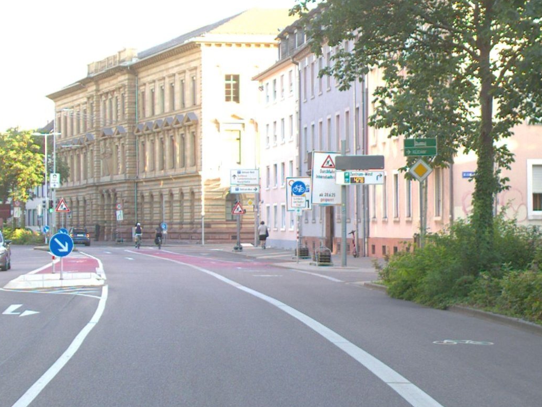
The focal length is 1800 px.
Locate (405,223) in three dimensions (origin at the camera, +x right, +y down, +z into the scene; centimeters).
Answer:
(575, 86, 7744)

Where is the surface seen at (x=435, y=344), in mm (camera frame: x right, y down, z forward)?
(2156, 1838, 23676)

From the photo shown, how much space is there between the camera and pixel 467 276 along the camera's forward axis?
114 ft

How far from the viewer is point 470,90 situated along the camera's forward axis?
3740 cm

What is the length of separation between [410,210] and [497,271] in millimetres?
41100

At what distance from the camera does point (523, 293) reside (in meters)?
30.1

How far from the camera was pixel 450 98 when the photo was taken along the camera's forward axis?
44539mm

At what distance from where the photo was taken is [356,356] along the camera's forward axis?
2099 centimetres

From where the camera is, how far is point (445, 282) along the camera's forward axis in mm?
35257

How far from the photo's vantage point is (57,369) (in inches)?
739

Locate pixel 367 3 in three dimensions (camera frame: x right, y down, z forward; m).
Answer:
(1.90, -3.91, 35.65)

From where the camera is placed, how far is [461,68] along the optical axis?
3854 centimetres

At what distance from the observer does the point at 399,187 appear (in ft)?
259
